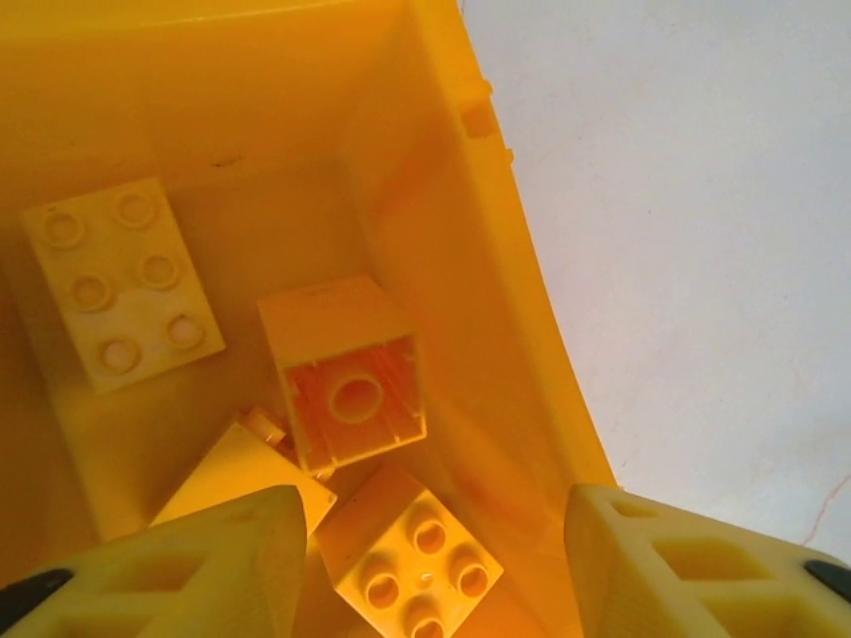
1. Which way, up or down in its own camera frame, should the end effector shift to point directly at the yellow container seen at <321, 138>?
up
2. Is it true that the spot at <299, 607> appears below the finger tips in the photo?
yes
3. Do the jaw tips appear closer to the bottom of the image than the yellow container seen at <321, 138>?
yes
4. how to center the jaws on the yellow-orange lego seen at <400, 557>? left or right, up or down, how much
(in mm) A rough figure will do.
8 left, then 35 down
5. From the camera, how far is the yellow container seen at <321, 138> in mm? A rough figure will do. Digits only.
147
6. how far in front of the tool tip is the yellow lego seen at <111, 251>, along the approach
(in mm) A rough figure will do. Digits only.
52
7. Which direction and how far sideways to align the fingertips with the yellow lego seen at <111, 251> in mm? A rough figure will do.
79 left
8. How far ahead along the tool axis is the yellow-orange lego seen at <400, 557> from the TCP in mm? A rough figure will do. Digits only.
19
